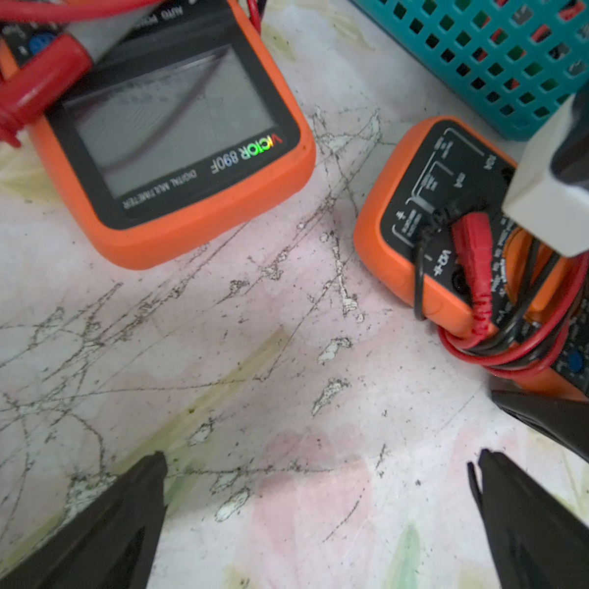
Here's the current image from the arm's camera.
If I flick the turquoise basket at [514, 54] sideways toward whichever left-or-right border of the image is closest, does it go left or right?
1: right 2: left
1
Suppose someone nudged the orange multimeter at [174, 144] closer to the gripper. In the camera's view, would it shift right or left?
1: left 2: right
2
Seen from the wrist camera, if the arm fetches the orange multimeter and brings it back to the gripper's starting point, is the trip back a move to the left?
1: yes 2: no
2
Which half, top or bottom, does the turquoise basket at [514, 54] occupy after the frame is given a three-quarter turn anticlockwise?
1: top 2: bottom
2
